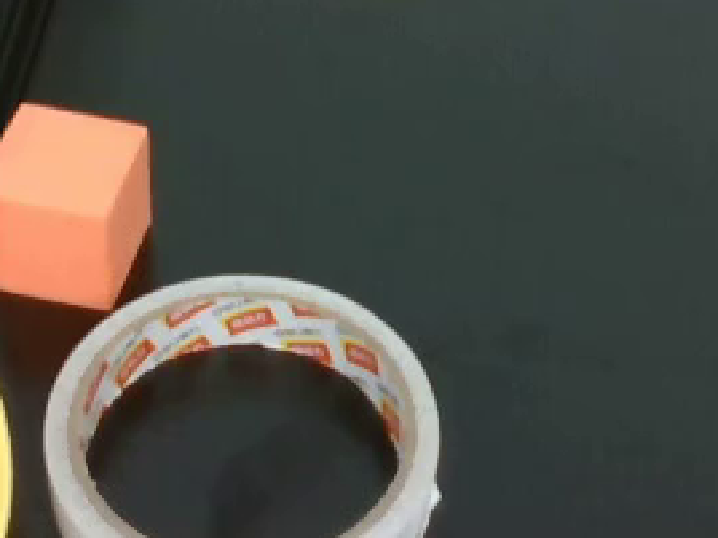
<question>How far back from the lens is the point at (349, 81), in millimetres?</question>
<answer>527</answer>
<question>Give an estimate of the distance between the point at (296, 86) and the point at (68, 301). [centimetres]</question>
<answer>11.5</answer>
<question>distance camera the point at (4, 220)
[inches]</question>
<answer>17.1</answer>
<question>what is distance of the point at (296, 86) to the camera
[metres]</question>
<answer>0.522</answer>
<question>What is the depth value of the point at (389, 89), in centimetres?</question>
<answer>52.5</answer>
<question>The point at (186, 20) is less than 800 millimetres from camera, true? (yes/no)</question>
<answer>yes</answer>
